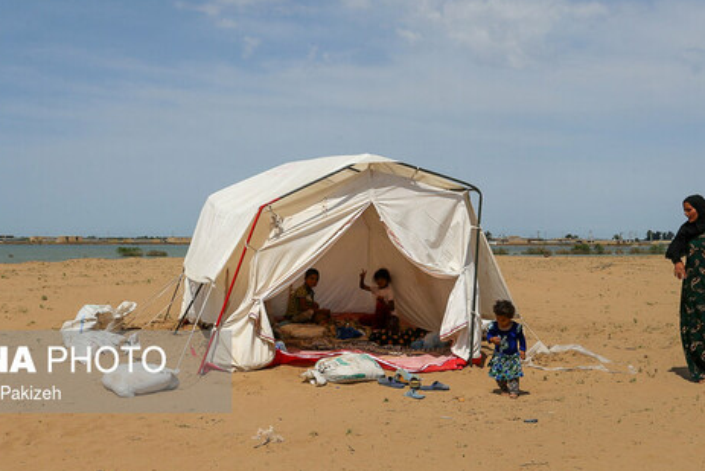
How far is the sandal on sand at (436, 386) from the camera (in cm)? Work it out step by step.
Edge pixels: (420, 387), (449, 387)
Physical span ~ 30.0 cm
Span in the image = 449 - 420 = 29 px
Focal length ~ 740 px
Distance = focal length * physical span / span in the image = 740 * 30.0 / 29 = 765.5 cm
